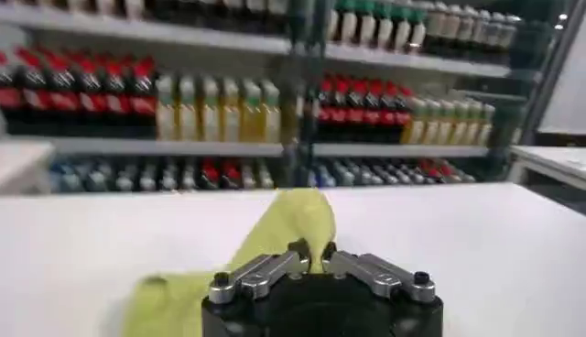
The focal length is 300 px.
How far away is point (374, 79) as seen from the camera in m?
1.375

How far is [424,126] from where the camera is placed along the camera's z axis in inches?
50.35

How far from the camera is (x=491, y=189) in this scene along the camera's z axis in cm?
78.1

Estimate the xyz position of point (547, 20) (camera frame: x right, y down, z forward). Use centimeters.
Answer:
(100.3, -60.1, 119.2)

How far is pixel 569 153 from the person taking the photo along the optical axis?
125.1cm

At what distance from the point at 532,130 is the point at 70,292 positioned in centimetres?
284.6

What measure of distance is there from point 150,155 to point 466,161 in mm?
1492

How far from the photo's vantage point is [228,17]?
0.977m

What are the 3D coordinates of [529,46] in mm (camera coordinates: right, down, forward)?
(978, -523, 1244)

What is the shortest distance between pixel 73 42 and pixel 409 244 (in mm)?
1301

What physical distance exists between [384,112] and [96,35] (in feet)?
3.669

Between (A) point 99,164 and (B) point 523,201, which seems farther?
(A) point 99,164

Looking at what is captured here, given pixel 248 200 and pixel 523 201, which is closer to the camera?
pixel 248 200

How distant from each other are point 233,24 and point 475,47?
0.994 m

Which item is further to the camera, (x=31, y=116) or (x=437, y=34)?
(x=437, y=34)

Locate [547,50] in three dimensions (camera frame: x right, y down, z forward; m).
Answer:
(1.004, -0.482, 1.191)

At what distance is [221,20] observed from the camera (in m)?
0.977

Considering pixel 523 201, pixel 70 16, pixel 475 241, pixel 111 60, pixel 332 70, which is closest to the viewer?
pixel 475 241

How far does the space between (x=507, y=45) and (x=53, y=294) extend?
5.415ft

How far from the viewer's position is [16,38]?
3.554 ft

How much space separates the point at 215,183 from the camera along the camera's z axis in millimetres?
1110

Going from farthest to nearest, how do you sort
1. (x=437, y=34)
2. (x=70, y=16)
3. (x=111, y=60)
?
(x=437, y=34)
(x=111, y=60)
(x=70, y=16)

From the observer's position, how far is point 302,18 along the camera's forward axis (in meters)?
0.921
